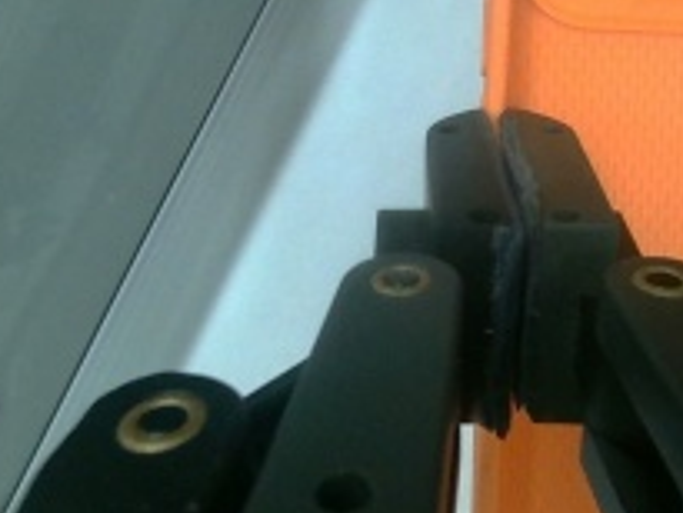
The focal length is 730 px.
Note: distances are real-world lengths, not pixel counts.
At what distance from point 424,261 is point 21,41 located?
204 millimetres

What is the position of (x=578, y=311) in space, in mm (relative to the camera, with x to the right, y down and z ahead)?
(25, 6, 73)

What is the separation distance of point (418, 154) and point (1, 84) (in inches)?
5.17

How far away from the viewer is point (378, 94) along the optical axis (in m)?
0.199

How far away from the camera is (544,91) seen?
0.326 ft

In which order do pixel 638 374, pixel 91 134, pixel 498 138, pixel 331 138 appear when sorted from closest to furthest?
pixel 638 374, pixel 498 138, pixel 331 138, pixel 91 134

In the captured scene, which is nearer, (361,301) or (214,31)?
(361,301)

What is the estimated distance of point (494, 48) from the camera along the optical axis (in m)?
0.093

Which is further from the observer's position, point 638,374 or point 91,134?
point 91,134

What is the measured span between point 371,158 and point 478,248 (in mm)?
125

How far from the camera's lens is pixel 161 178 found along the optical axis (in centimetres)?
21.2

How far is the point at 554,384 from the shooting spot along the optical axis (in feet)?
0.247

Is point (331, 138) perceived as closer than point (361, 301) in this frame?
No

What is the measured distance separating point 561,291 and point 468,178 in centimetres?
1.8

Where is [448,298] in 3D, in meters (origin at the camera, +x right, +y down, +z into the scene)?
(0.010, 0.004, 0.067)

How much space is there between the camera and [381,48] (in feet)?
0.660

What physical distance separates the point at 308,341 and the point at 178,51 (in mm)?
94

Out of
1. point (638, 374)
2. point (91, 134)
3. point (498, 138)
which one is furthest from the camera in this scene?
point (91, 134)

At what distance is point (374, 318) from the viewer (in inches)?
2.61

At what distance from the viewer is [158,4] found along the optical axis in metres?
0.222

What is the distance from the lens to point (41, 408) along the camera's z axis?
0.691 feet

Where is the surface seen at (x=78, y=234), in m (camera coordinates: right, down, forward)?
(-0.073, -0.006, 0.217)

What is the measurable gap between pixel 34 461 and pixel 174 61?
0.117 meters
